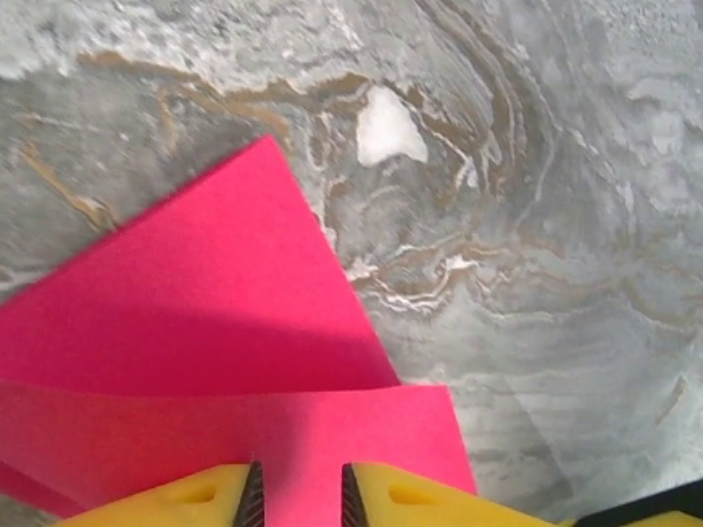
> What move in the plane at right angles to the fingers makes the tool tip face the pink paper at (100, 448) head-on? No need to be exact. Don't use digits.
Left thirty-one millimetres; up four millimetres.
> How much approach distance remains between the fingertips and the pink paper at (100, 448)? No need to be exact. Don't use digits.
Five millimetres.
